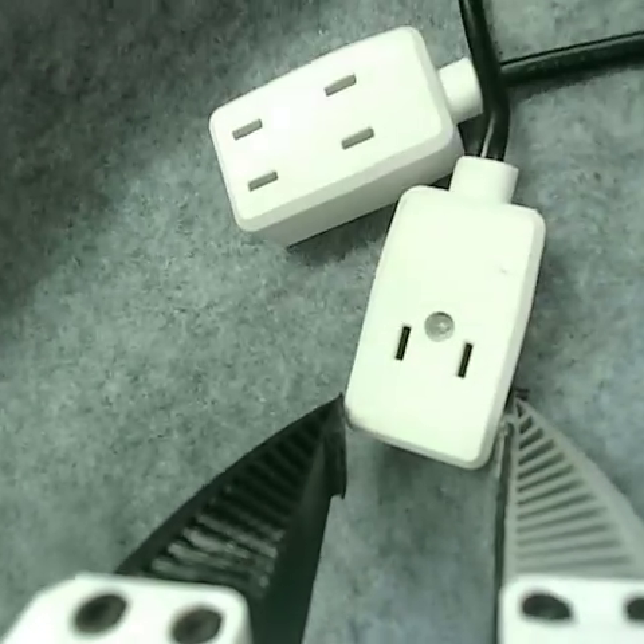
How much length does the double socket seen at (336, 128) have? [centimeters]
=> 5.3 centimetres
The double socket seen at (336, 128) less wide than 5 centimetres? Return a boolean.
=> true
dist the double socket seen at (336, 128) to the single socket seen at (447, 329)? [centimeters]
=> 4.4 centimetres
